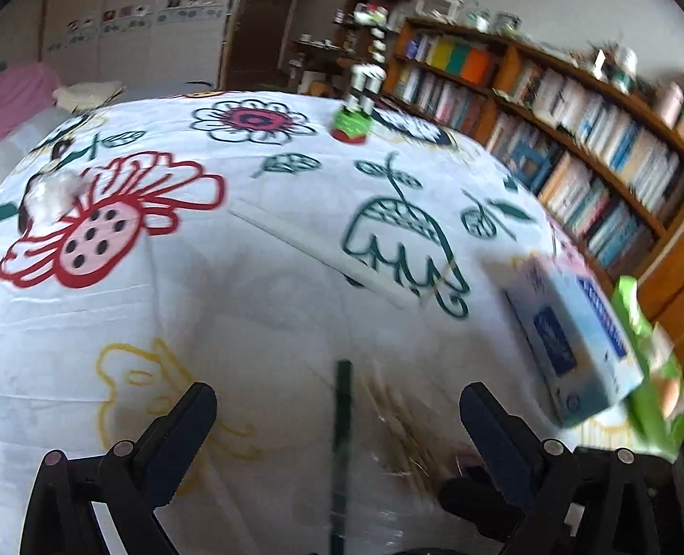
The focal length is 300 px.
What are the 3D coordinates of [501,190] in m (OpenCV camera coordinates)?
(0.226, -0.128, 0.369)

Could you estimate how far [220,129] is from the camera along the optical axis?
27.9 cm

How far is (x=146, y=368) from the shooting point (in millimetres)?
113

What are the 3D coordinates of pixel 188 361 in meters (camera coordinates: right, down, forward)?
(-0.072, 0.039, 0.123)

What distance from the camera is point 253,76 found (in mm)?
3167

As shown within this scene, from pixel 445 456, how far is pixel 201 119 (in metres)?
0.392

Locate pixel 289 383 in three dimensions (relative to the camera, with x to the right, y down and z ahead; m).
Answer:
(-0.024, 0.049, 0.130)

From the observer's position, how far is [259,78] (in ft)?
10.371

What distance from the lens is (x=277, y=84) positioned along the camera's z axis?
3.033 m

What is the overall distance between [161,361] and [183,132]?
26.1 centimetres

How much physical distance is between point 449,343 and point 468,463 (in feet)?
0.239

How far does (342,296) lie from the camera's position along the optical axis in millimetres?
171

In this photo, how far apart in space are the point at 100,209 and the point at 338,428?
22.4cm

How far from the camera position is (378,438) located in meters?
0.122

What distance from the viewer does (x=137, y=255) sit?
0.152 meters

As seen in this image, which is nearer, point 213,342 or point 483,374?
point 213,342

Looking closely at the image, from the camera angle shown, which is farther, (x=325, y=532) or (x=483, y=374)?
(x=483, y=374)

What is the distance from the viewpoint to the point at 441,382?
0.149 metres

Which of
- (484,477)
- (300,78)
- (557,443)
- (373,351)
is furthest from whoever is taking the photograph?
(300,78)

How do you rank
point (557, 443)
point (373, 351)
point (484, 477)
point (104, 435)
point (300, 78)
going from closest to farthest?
point (557, 443) → point (104, 435) → point (484, 477) → point (373, 351) → point (300, 78)

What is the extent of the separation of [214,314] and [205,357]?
0.081 ft

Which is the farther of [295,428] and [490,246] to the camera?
[490,246]

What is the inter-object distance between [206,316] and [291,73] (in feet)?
10.859
